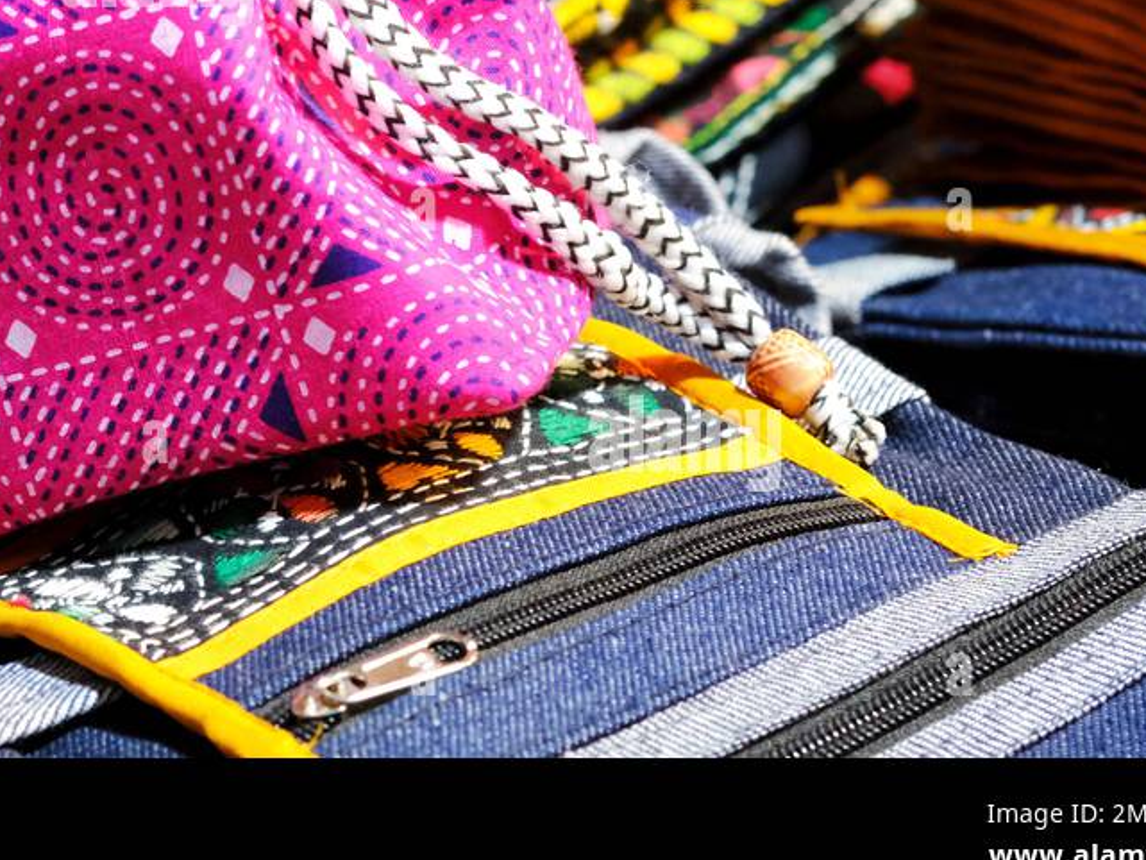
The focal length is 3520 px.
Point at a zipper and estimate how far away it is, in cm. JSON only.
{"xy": [544, 608], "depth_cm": 59.4}
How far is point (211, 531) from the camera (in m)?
0.625
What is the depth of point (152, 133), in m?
0.607
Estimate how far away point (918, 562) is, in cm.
61.8
